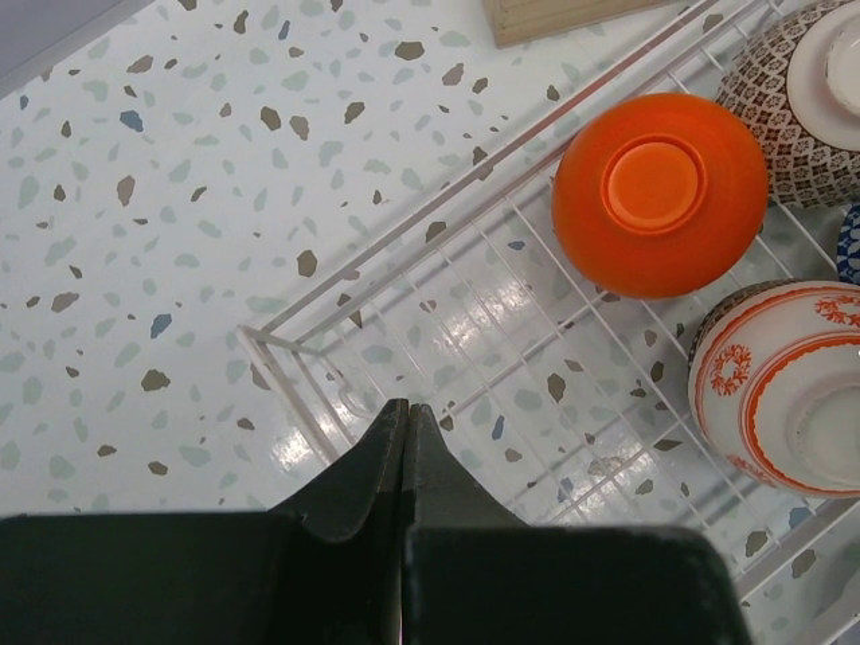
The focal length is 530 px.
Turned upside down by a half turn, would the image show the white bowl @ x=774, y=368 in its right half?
No
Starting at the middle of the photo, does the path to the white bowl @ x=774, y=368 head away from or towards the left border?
Away from
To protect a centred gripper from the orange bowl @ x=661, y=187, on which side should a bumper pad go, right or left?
Right
